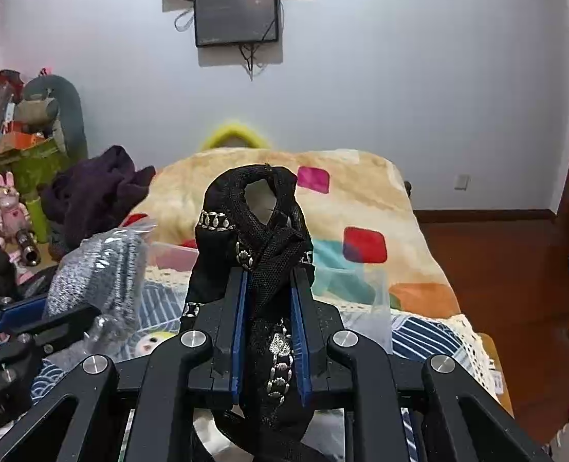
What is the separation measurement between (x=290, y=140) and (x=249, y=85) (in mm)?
346

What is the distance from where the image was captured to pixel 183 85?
1.41 m

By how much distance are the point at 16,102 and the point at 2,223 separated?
3.339 ft

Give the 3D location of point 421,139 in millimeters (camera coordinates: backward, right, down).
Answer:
(-1507, 726, -465)

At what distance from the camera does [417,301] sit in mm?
462

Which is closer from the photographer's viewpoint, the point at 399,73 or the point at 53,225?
the point at 53,225

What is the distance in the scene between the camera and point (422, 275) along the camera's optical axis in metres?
0.51

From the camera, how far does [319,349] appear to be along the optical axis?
0.08m

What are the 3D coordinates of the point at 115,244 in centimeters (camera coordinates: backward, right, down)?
(-16.4, -9.6, 1.0)

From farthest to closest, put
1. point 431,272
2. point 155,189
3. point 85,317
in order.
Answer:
point 155,189 → point 431,272 → point 85,317

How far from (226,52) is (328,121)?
60.2 centimetres

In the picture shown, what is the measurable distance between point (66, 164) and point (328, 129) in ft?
4.70

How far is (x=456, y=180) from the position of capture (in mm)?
1616

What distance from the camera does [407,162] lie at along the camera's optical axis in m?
1.58

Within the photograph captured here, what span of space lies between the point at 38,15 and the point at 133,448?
2.23m

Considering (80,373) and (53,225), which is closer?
(80,373)

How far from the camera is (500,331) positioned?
1016mm

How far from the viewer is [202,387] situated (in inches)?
2.71

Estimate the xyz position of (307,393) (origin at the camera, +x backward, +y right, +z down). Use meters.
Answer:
(-0.071, 0.006, 0.040)

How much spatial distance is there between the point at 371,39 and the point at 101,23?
141.0 centimetres

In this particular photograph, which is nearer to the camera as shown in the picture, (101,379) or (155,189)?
(101,379)

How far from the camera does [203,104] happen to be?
4.790 feet

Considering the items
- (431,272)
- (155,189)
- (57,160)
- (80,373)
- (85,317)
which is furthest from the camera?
(57,160)
